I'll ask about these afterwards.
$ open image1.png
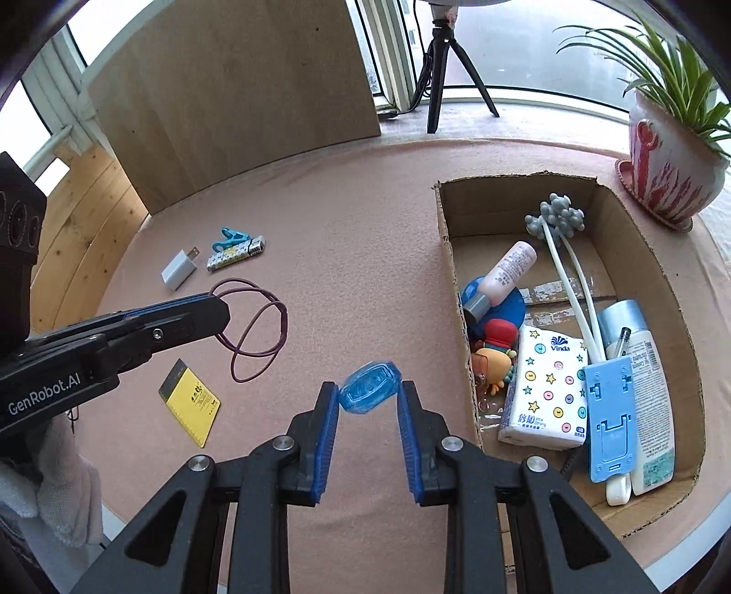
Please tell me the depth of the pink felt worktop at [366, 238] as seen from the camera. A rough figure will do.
272 millimeters.
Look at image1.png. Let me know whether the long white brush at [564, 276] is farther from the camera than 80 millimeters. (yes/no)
Yes.
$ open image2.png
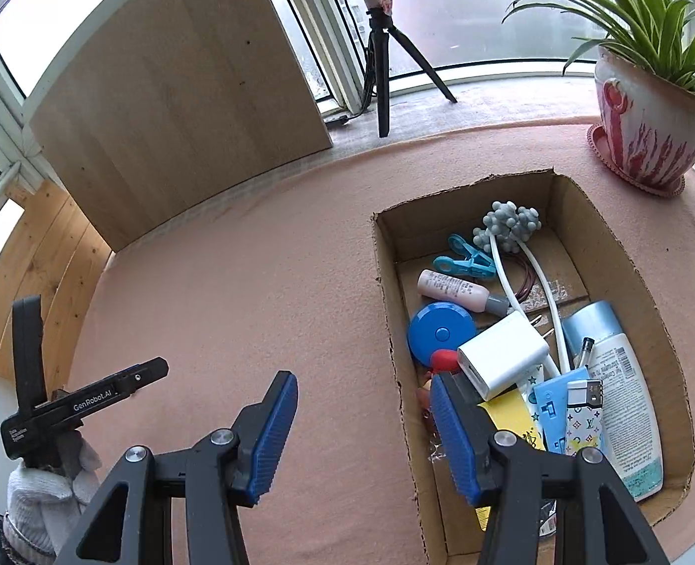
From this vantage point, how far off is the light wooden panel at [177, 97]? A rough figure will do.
355 millimeters.
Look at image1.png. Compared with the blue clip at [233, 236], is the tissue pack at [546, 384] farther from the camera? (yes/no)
No.
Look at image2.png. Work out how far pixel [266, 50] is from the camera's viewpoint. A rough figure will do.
322 millimeters.
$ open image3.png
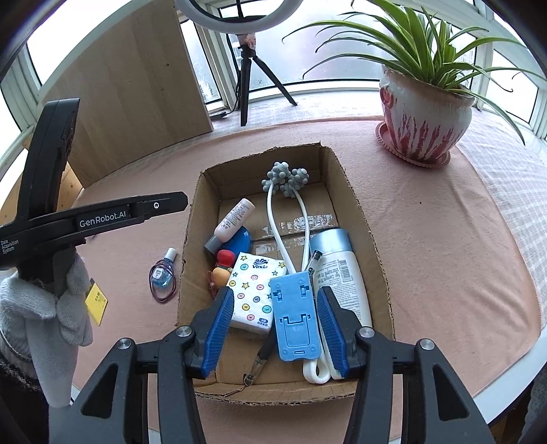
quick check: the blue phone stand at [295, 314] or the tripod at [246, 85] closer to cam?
The blue phone stand.
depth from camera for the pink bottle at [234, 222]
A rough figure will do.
228 millimeters.
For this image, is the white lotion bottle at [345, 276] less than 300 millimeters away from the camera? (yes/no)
Yes.
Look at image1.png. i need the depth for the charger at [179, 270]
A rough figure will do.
308 millimeters.
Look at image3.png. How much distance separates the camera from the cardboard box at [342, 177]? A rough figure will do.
210 millimeters.
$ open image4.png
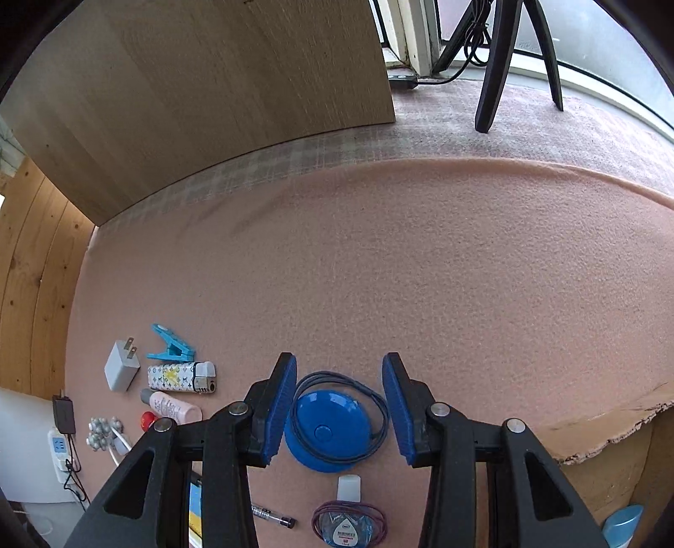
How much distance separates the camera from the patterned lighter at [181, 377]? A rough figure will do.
167 millimeters.
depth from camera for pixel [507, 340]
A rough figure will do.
126 millimeters.
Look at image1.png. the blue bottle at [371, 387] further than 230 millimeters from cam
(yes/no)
No.
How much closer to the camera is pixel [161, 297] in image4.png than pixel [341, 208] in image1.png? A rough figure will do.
93 millimeters.
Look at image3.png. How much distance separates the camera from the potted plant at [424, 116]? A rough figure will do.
190 millimeters.
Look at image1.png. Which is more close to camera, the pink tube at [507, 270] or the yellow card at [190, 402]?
The pink tube.
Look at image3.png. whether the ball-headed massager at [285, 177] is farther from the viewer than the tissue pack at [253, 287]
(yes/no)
Yes.
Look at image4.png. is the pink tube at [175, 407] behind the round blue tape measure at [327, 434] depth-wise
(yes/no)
Yes.
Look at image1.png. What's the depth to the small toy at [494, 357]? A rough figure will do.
165 millimeters.
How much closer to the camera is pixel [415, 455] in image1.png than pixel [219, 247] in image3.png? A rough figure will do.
161 millimeters.
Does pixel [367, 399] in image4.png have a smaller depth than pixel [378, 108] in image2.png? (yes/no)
Yes.
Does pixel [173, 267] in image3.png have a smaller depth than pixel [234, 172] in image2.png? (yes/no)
Yes.
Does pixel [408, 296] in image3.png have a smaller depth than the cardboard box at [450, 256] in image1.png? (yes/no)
No.
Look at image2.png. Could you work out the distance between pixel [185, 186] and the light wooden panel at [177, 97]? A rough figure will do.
164 millimeters.
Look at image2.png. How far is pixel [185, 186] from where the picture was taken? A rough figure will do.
470 millimeters.
